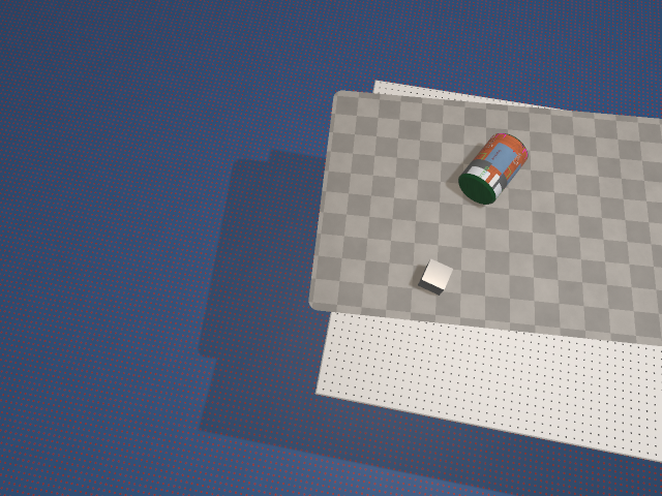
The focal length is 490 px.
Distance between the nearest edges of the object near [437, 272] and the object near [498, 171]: 141 mm
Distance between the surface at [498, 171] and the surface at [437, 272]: 201 mm
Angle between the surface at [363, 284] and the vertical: 90°
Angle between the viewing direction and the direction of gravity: 19°
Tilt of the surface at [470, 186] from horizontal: 90°
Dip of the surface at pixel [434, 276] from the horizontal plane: 0°
